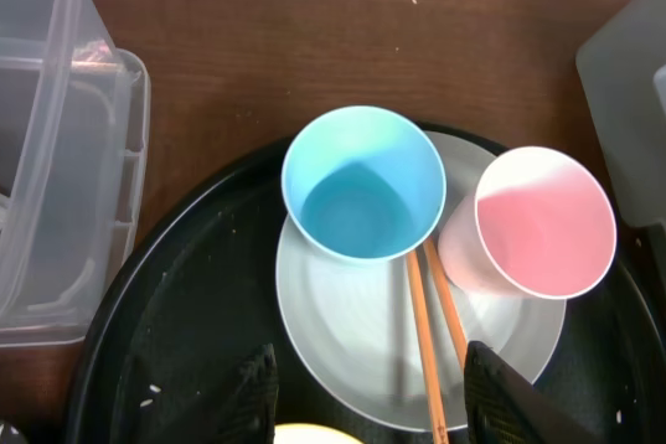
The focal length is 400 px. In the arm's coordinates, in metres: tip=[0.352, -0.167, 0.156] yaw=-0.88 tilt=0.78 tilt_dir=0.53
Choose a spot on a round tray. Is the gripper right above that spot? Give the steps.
Round tray: at (187, 313)
Where the gripper would land: (329, 356)
Gap right in the picture ≈ -0.085 m
Gap up in the picture ≈ 0.024 m
Picture right, in the arm's axes = (cos(yaw), sin(yaw)) = (cos(-0.88), sin(-0.88)) = (0.637, -0.771)
Picture up, in the arm's axes = (-sin(yaw), cos(yaw)) = (0.771, 0.637)
Move = gap right × picture right + gap up × picture up = -0.085 × (0.637, -0.771) + 0.024 × (0.771, 0.637) = (-0.036, 0.081) m
Goal = tip + move = (0.352, -0.167) + (-0.036, 0.081) = (0.316, -0.086) m
Length of the move = √((-0.036)² + 0.081²) = 0.089 m
Lined up (within 0.02 m)? 0.089 ≥ 0.02, so no
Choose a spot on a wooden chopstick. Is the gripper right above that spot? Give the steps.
Wooden chopstick: at (413, 268)
Where the gripper would land: (329, 356)
Gap right in the picture ≈ 0.050 m
Gap up in the picture ≈ 0.054 m
Picture right, in the arm's axes = (cos(yaw), sin(yaw)) = (cos(-0.88), sin(-0.88)) = (0.637, -0.771)
Picture up, in the arm's axes = (-sin(yaw), cos(yaw)) = (0.771, 0.637)
Move = gap right × picture right + gap up × picture up = 0.050 × (0.637, -0.771) + 0.054 × (0.771, 0.637) = (0.073, -0.004) m
Goal = tip + move = (0.352, -0.167) + (0.073, -0.004) = (0.425, -0.171) m
Length of the move = √(0.073² + (-0.004)²) = 0.073 m
Lined up (within 0.02 m)? 0.073 ≥ 0.02, so no
